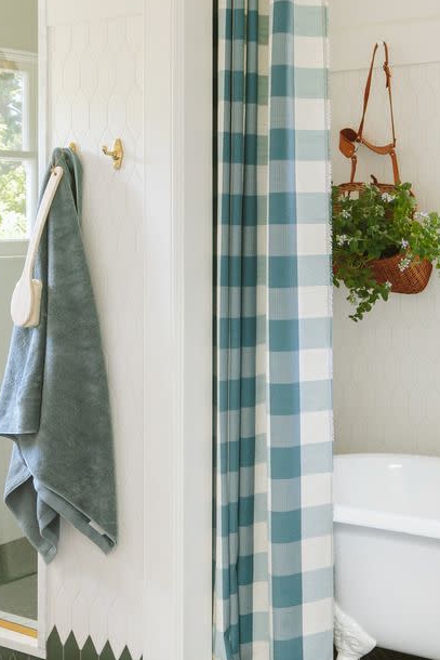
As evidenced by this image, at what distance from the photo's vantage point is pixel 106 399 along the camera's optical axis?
9.70ft

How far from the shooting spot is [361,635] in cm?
311

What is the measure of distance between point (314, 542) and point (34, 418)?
0.89 m

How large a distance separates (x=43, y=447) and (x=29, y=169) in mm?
914

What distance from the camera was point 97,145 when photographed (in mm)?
2952

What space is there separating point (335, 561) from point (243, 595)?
1.12ft

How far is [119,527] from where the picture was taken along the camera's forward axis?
2981mm

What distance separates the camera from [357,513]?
309 cm

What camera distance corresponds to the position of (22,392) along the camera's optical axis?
9.68ft

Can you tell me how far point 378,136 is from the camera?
13.4 ft

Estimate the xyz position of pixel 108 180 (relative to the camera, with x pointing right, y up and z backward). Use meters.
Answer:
(-0.33, 0.44, -2.94)

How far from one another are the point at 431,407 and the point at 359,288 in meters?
0.61

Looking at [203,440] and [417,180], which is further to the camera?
[417,180]

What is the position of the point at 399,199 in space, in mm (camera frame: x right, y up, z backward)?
(686, 498, -3739)

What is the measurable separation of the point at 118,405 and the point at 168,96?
912 millimetres

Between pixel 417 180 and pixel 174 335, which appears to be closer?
pixel 174 335

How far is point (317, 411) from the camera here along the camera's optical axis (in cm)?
289

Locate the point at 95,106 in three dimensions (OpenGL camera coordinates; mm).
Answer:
(-371, 668, -2953)

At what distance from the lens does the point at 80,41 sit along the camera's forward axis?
2981mm

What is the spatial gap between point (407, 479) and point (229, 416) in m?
1.25
